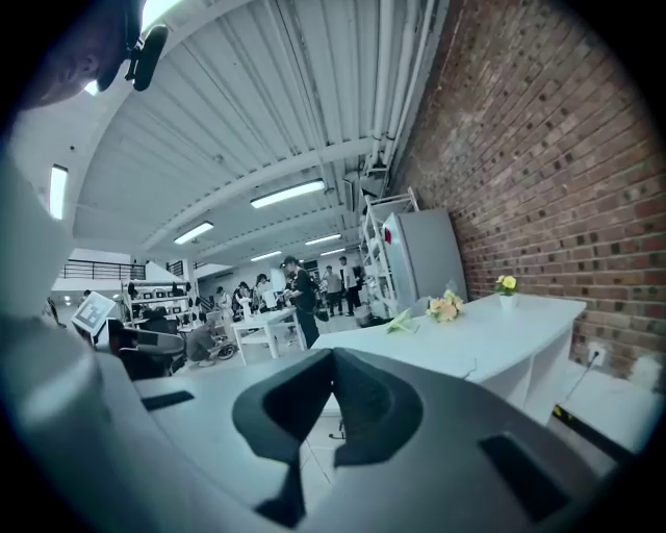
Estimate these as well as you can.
Point to a desk. If it isn't there, say "N/A". -> (468, 339)
Let me know the depth of the point at (319, 209). Use centimetres. Just the number. -> 393
